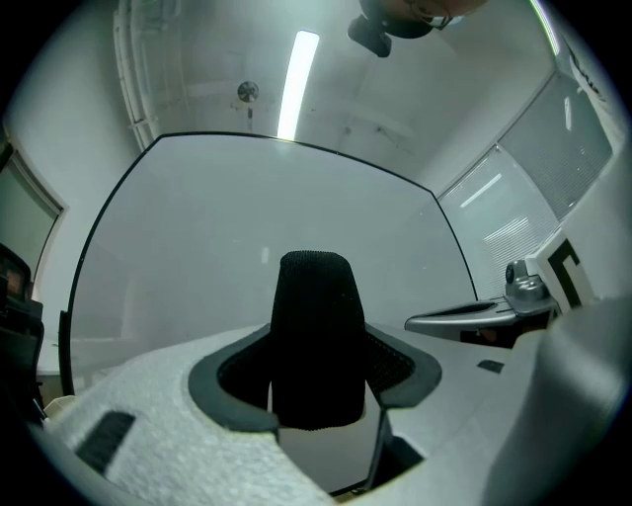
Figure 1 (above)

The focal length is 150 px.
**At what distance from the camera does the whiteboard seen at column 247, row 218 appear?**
10.0 inches

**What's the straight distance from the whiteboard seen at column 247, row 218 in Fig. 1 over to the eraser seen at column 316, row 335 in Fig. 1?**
9.3 inches

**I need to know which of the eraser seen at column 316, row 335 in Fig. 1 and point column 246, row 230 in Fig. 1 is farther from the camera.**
Point column 246, row 230 in Fig. 1

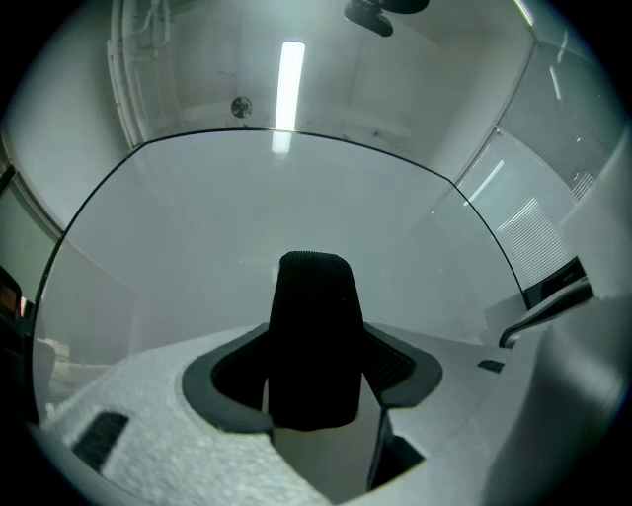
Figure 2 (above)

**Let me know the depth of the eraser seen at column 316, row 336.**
3.7 inches

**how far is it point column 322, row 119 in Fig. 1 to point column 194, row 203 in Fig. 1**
88.2 inches

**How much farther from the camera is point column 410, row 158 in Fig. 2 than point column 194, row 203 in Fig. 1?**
64.0 inches

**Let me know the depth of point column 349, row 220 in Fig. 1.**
13.1 inches

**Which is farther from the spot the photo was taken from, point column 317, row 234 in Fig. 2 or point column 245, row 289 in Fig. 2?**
Point column 317, row 234 in Fig. 2

